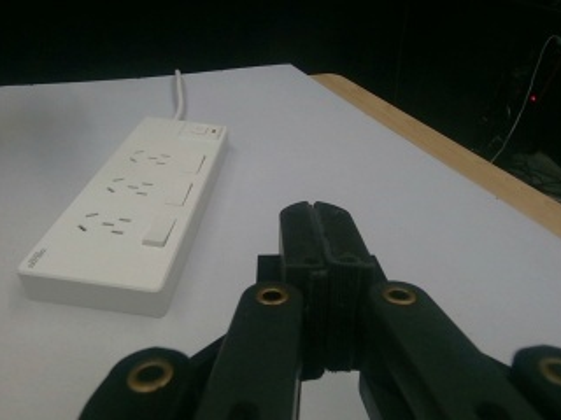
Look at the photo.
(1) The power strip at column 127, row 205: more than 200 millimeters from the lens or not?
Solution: Yes
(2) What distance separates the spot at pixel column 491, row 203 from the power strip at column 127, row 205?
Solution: They're about 33.5 centimeters apart.
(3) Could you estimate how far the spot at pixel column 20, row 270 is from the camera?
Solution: The depth is 21.7 centimeters.
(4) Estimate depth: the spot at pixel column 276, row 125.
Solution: Approximately 45.8 centimeters.
